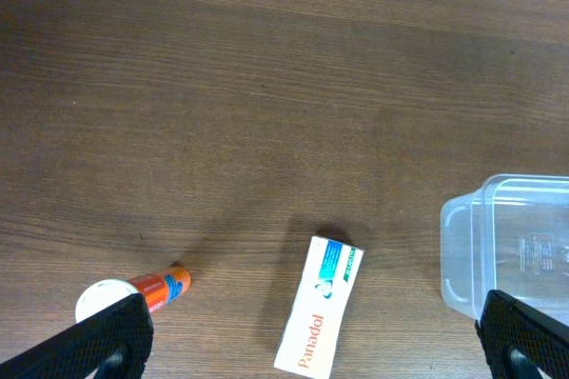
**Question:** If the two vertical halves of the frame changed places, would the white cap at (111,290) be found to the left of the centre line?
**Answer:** no

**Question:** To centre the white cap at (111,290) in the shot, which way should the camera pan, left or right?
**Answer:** left

